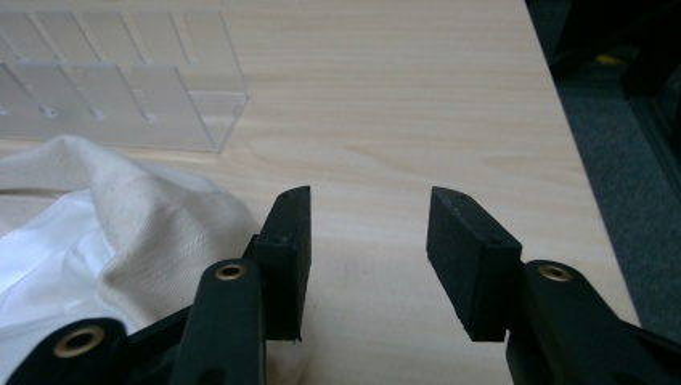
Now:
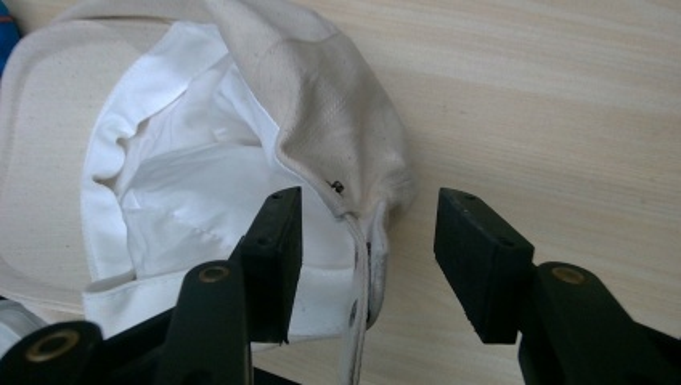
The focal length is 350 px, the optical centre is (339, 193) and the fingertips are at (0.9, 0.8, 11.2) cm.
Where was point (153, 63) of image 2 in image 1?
[24, 238]
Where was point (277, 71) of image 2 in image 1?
[130, 202]
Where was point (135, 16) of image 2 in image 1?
[17, 190]
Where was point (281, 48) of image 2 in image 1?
[142, 182]
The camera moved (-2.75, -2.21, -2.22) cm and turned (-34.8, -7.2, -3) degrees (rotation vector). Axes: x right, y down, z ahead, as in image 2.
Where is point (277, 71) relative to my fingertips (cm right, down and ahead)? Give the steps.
Same point in image 1: (130, 202)
Lens distortion: small
With the camera's turn undone = (130, 202) rotated by (34.8, 7.2, 3) degrees = (158, -41)
Parallax in x = 158 − 277 = -119 px
Pixels from centre = 158 − 339 = -181 px
Depth = (focal length × move right − pixels from centre × move ahead) ÷ parallax = (350 × (-2.75) − (-181) × (-2.22)) ÷ (-119) = (-962.5 − 401.82) ÷ (-119) = -1364.32 ÷ (-119) = 11.5 cm
Right of the camera = (x − centre x) × depth ÷ focal length = (277 − 339) × 11.5 ÷ 350 = -2.0 cm
Down from the camera = (y − centre y) × depth ÷ focal length = (71 − 193) × 11.5 ÷ 350 = -4.0 cm
From the fingertips = (right, down, depth) − fingertips = (-2.0, -4.0, 11.5) − (0.9, 0.8, 11.2) = (-2.9, -4.8, 0.3) cm
Between the fingers? no
